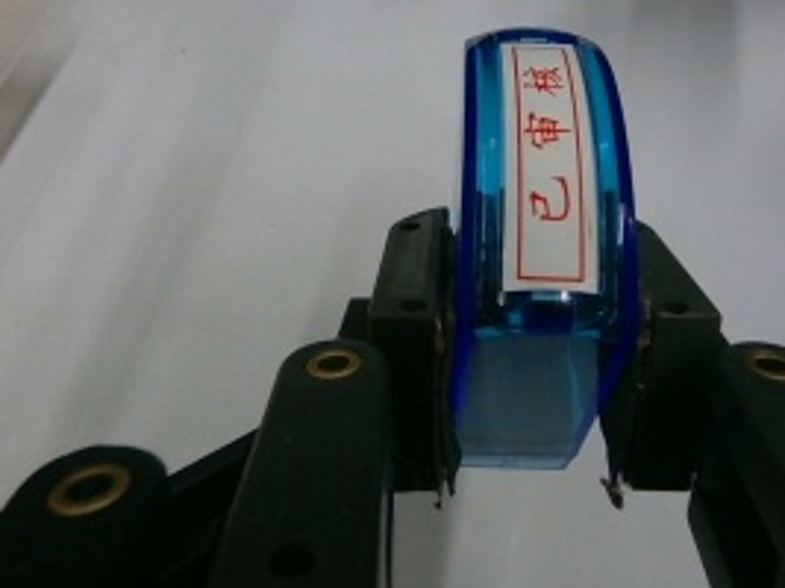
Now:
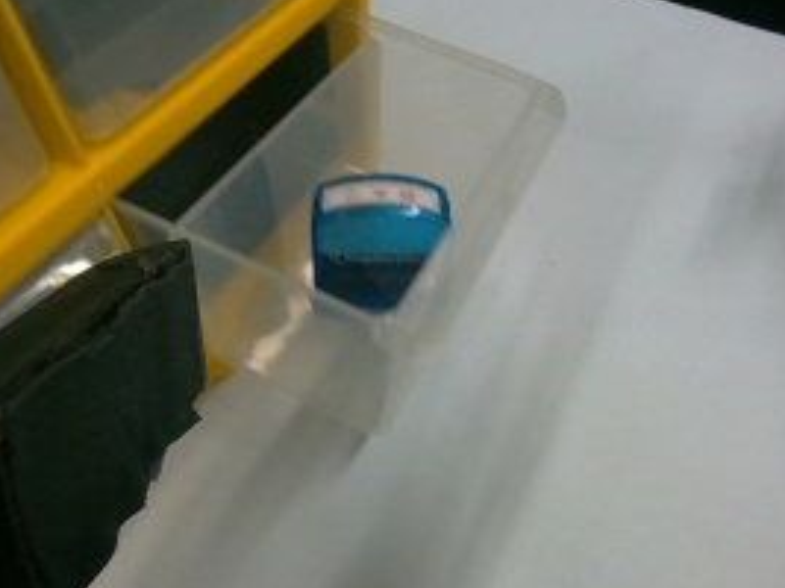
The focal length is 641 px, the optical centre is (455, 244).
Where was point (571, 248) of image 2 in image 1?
[213, 25]
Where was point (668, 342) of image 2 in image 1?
[354, 112]
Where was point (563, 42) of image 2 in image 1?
out of view
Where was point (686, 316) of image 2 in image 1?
[378, 74]
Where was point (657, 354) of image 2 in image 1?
[336, 130]
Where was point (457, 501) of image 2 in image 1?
[30, 404]
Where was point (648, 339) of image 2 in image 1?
[324, 115]
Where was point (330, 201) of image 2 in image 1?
out of view
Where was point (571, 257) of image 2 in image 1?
[213, 36]
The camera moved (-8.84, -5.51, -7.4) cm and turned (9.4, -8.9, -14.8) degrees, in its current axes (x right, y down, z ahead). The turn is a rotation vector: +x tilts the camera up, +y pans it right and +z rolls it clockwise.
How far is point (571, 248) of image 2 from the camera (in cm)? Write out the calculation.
In image 1: (213, 25)
Lens distortion: small
Corrected for the turn = (213, 25) rotated by (-9.4, 8.9, 14.8) degrees = (373, 105)
Disparity in x = 373 - 571 = -198 px
Pixels from centre = 373 - 455 = -82 px
Depth = (focal length * move right - pixels from centre * move ahead) / disparity = (641 * (-8.84) - (-82) * (-7.4)) / (-198) = (-5666.44 - 606.8) / (-198) = -6273.24 / (-198) = 31.7 cm
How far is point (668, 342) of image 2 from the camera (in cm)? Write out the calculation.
In image 1: (354, 112)
Lens distortion: small
Corrected for the turn = (354, 112) rotated by (-9.4, 8.9, 14.8) degrees = (477, 211)
Disparity in x = 477 - 668 = -191 px
Pixels from centre = 477 - 455 = 22 px
Depth = (focal length * move right - pixels from centre * move ahead) / disparity = (641 * (-8.84) - 22 * (-7.4)) / (-191) = (-5666.44 - (-162.8)) / (-191) = -5503.64 / (-191) = 28.8 cm
